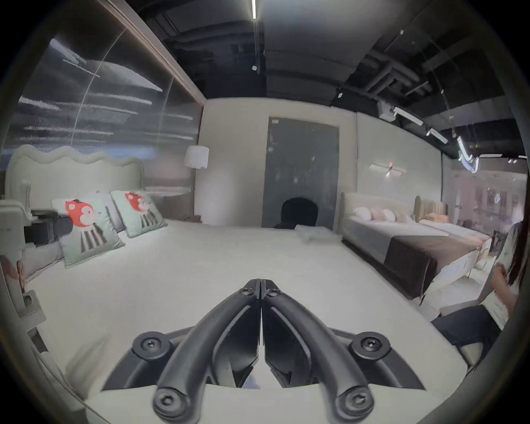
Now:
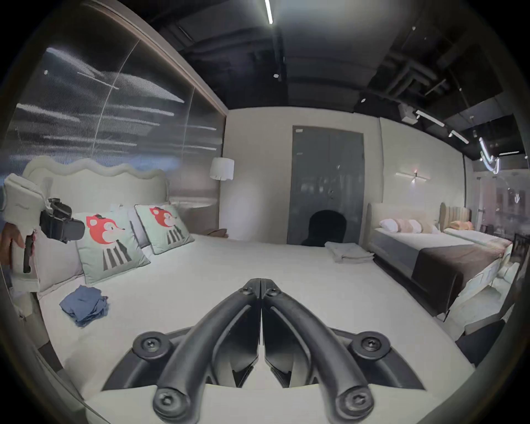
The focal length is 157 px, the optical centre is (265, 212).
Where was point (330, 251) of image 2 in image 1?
[298, 233]
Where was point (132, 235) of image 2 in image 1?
[108, 219]
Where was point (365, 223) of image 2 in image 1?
[338, 211]
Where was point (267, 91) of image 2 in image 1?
[246, 82]
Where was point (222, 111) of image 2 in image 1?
[200, 100]
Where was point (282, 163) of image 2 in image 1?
[257, 153]
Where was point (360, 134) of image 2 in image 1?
[336, 127]
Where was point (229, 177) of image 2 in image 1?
[203, 165]
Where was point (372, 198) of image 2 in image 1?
[345, 188]
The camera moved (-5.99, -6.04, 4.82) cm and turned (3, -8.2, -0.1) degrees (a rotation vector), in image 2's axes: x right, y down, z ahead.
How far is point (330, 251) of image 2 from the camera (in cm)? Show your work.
Same point in image 1: (298, 233)
Lens distortion: too large to triangulate
Estimated depth ≈ 112.7 cm
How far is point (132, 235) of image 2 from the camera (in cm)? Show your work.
Same point in image 1: (108, 219)
Lens distortion: too large to triangulate
Estimated depth ≈ 70.4 cm
